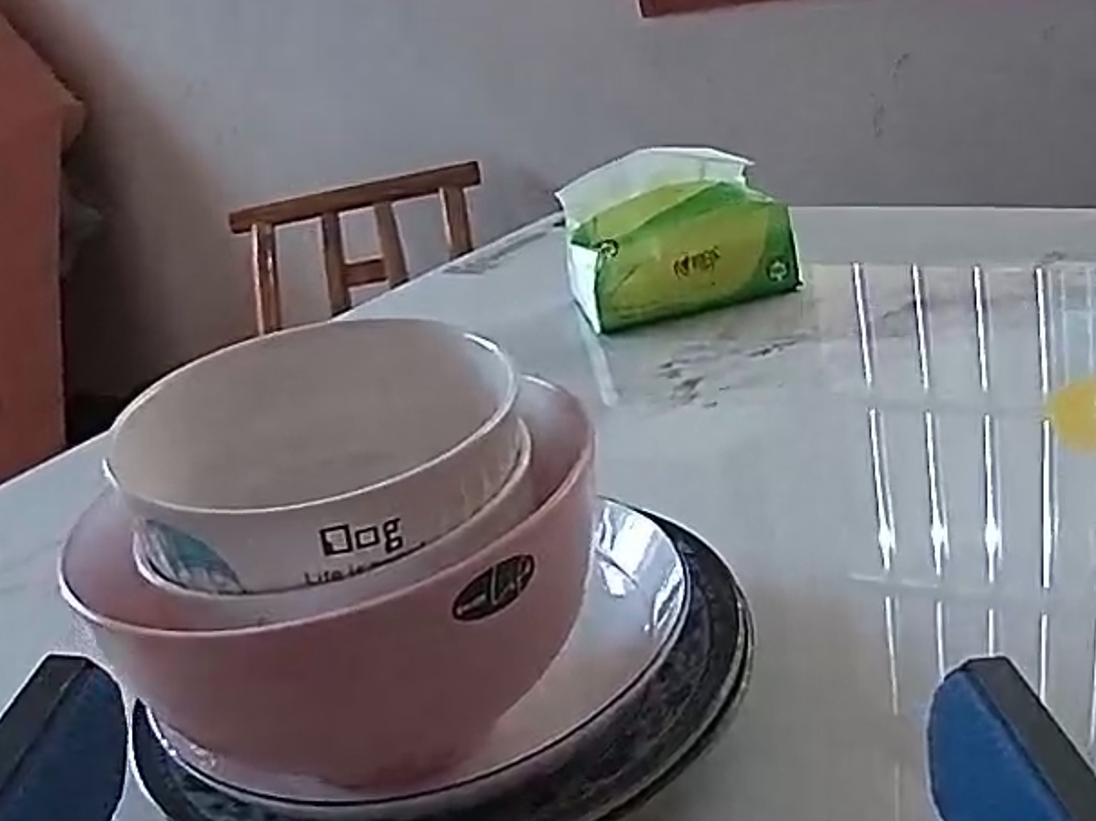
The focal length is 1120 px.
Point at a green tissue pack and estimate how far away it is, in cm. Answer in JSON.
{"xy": [667, 232], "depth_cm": 67.9}
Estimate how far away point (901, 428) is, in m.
0.482
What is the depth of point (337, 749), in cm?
25.2
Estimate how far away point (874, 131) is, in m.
1.368
